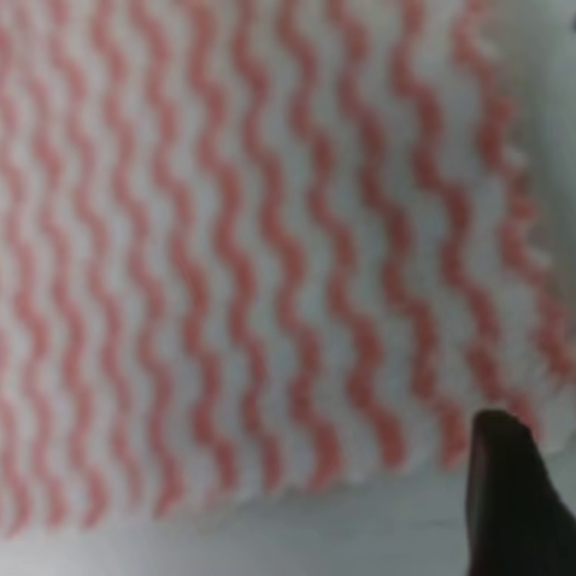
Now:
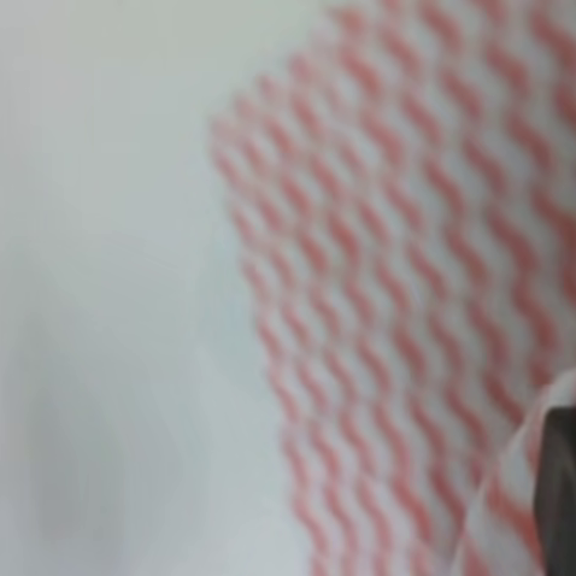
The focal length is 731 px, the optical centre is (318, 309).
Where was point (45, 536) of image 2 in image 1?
out of view
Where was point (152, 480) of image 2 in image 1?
out of view
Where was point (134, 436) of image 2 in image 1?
out of view
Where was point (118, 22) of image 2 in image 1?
out of view
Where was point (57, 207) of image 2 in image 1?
out of view
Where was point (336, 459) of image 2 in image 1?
out of view
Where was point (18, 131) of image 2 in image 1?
out of view
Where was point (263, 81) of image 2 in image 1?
out of view
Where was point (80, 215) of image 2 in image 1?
out of view
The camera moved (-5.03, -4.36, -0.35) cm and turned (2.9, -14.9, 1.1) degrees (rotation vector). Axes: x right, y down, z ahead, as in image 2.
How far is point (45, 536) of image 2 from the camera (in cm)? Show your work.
In image 1: out of view, so can't triangulate
Depth by eye ≈ 36.9 cm
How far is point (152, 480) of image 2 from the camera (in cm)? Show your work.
In image 1: out of view, so can't triangulate
Depth by eye ≈ 31.2 cm
